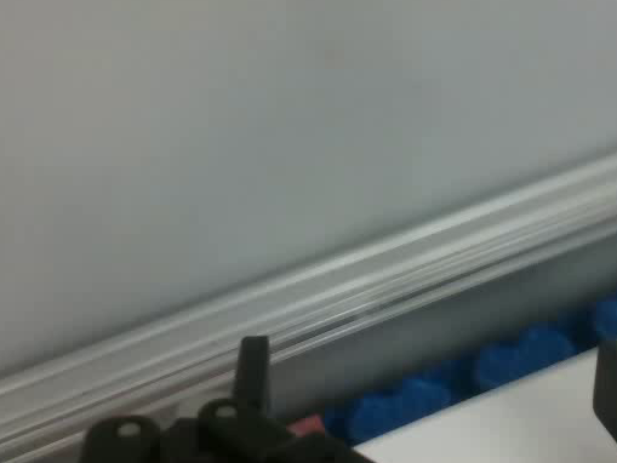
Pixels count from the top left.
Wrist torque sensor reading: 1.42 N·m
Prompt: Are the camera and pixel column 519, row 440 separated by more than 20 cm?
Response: Yes.

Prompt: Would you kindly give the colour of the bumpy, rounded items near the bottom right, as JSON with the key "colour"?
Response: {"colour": "blue"}

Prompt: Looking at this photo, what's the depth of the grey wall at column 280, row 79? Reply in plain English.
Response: The grey wall at column 280, row 79 sits 53.6 cm from the camera.

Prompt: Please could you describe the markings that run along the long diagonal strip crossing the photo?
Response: Parallel lengthwise lines or ridges

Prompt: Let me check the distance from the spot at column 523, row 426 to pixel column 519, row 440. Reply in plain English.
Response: The estimated distance from pixel column 519, row 440 to the spot at column 523, row 426 is 1.1 cm.

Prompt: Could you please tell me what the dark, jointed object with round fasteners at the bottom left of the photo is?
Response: It appears to be part of the robot's or hand-held device's gripper.

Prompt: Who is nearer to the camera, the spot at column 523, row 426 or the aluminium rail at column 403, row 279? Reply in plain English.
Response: When the spot at column 523, row 426 and the aluminium rail at column 403, row 279 are compared by distance to the camera, the closer is the spot at column 523, row 426.

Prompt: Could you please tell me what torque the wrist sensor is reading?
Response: 1.42 N·m

